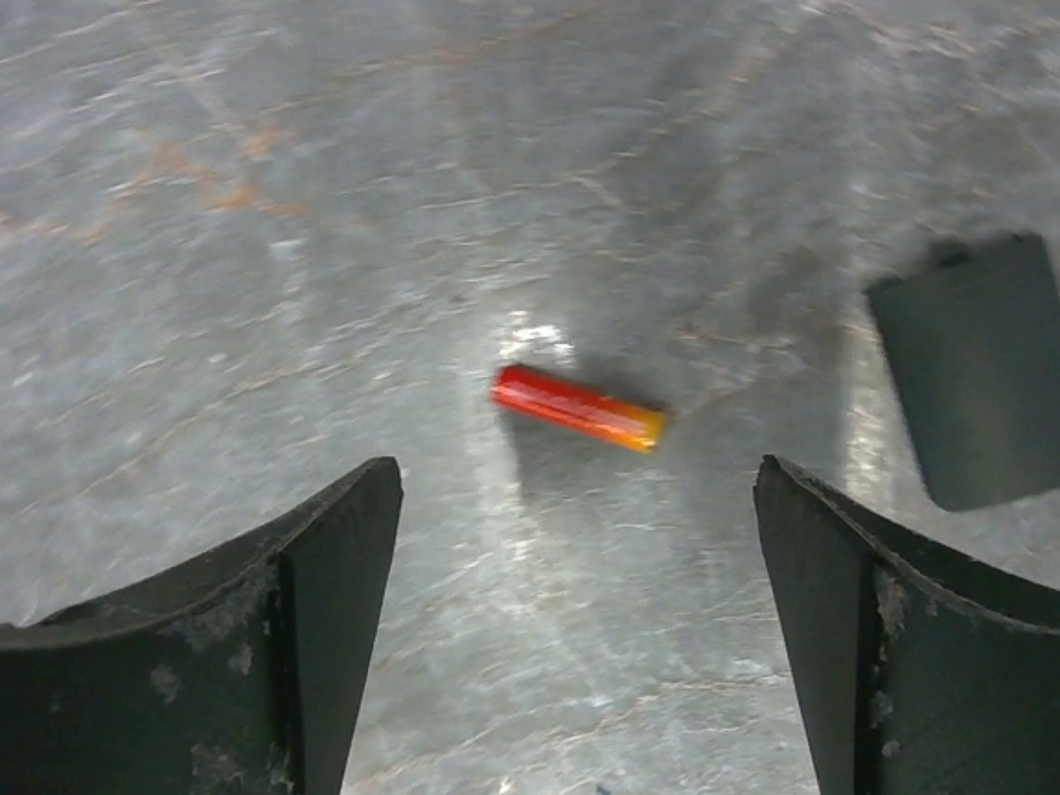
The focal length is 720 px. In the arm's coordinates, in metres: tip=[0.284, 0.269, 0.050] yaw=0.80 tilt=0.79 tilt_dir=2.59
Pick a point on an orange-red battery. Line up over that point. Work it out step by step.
Orange-red battery: at (529, 391)
Going straight down, the gripper lands at: (607, 446)
Error right in the picture ≈ -0.017 m
Error up in the picture ≈ 0.015 m
Picture right, in the arm's axes = (cos(yaw), sin(yaw)) = (cos(0.80), sin(0.80)) = (0.697, 0.717)
Picture up, in the arm's axes = (-sin(yaw), cos(yaw)) = (-0.717, 0.697)
Move = error right · picture right + error up · picture up = -0.017 · (0.697, 0.717) + 0.015 · (-0.717, 0.697) = (-0.023, -0.002) m
New position = tip + move = (0.284, 0.269) + (-0.023, -0.002) = (0.261, 0.267) m
Distance to move = √((-0.023)² + (-0.002)²) = 0.023 m
Lined up already (within 0.02 m)? 0.023 ≥ 0.02, so no
